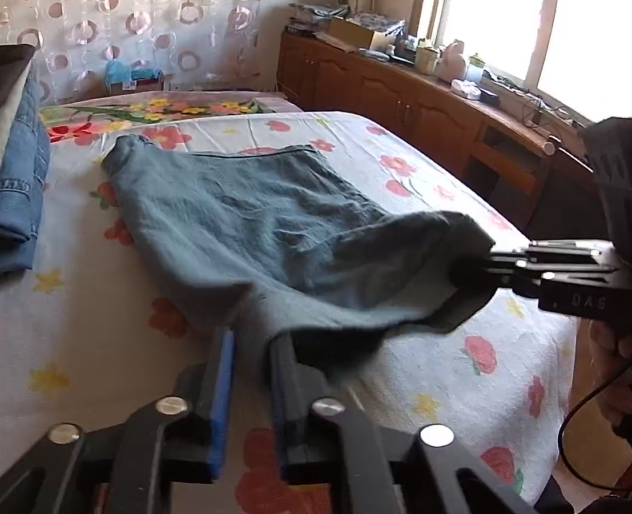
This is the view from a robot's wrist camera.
(1) Seen from the camera, which is farther off, the flowered bed seen at (78, 373) or the point at (305, 123)?
Solution: the point at (305, 123)
(2) I'd like to know the distance between the point at (113, 134) and the flowered bed seen at (78, 373).
Solution: around 36.7 cm
(3) Does the point at (230, 429) sit beyond the 10 cm mark from the camera?
Solution: yes
(4) what is distance of the point at (522, 366) to the camera
Solution: around 27.4 cm
(5) Of the point at (113, 134) and the point at (442, 52), which one is farther from the camera?
Solution: the point at (442, 52)
(6) Judge whether the point at (31, 388) lies more than 40 cm away from the camera.
Solution: no
(7) Tell me the distance from the camera to the point at (228, 73).
Solution: around 227.5 cm
